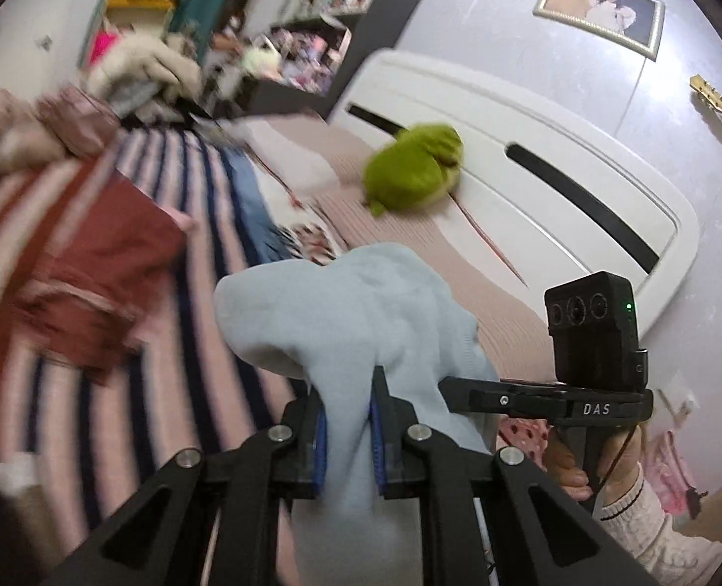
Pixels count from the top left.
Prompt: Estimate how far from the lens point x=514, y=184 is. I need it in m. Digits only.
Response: 0.756

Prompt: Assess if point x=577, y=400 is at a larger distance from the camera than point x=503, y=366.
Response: no

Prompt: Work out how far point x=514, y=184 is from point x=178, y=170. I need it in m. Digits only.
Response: 0.940

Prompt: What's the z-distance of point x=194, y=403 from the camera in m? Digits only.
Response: 0.278

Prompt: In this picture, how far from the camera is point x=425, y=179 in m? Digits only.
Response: 0.685

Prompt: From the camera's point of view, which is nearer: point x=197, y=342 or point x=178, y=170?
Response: point x=197, y=342

